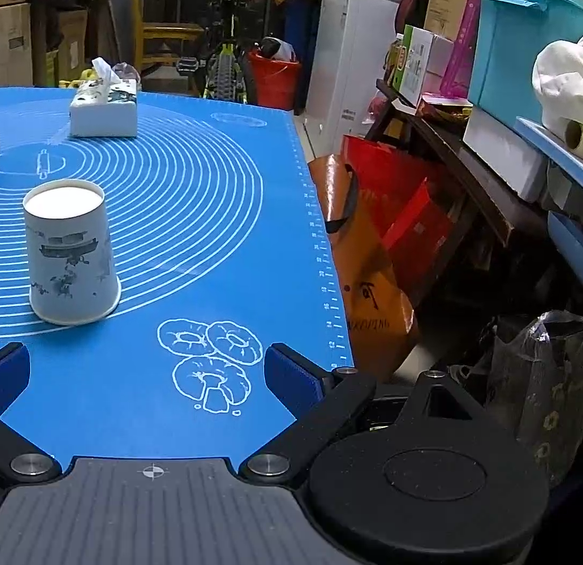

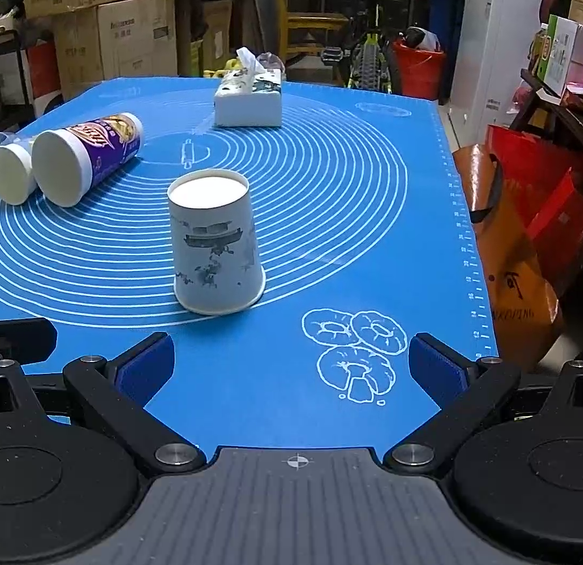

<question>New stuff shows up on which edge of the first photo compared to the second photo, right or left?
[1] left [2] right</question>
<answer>[2] right</answer>
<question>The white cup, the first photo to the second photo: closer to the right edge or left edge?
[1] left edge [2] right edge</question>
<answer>[2] right edge</answer>
